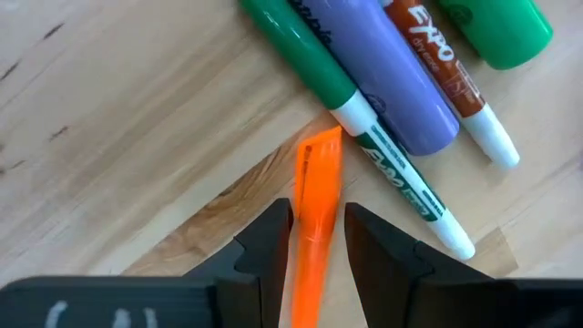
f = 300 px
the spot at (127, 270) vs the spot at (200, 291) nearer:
The spot at (200, 291)
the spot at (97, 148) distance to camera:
3.0 inches
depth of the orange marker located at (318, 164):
3.2 inches
